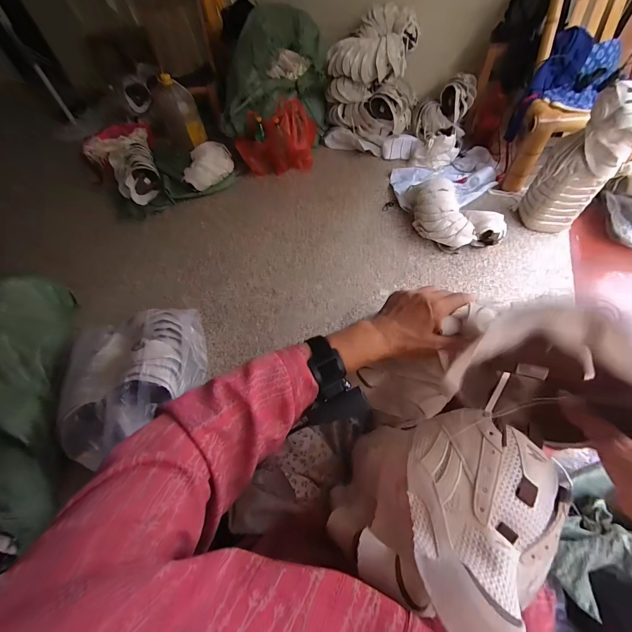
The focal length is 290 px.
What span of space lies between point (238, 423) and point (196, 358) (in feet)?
2.085

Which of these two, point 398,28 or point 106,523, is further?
point 398,28

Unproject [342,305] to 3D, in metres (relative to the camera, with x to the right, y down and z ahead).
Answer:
(0.096, -0.038, 1.039)

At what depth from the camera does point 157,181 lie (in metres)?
1.374

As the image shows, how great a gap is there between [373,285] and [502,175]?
3.032 ft

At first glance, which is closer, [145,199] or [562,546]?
[562,546]

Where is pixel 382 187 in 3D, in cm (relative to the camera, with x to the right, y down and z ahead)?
(32.5, -62.9, 141.6)

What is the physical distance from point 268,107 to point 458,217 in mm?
1042

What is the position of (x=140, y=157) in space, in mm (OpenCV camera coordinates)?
(-854, -774, 1407)

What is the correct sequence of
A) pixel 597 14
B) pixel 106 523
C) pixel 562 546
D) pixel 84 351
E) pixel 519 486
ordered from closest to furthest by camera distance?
1. pixel 106 523
2. pixel 519 486
3. pixel 562 546
4. pixel 84 351
5. pixel 597 14

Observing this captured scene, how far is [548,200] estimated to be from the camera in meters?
1.081

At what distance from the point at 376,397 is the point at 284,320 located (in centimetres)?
63.5

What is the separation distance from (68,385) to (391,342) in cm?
84.1

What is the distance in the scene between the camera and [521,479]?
0.840 ft

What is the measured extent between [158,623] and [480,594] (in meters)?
0.208

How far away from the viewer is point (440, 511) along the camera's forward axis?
0.837 ft

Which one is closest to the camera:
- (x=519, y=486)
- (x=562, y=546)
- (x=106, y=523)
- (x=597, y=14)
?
(x=106, y=523)

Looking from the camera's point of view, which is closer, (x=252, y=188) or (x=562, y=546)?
(x=562, y=546)

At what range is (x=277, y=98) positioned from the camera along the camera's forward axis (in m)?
1.407

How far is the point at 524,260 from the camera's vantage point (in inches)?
43.63

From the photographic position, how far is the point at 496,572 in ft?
0.706

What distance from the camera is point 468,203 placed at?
1.288 metres

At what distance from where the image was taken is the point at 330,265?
1161 mm
